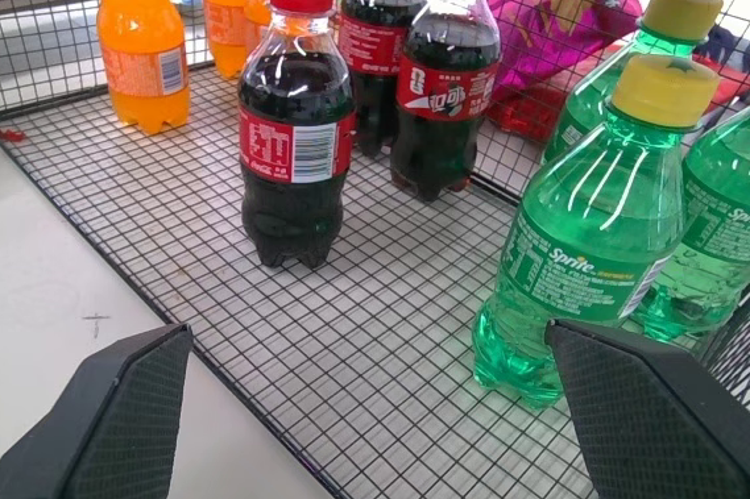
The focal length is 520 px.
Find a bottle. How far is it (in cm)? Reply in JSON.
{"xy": [596, 231], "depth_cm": 19.6}
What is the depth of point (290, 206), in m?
0.295
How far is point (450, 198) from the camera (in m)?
0.399
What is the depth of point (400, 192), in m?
0.399
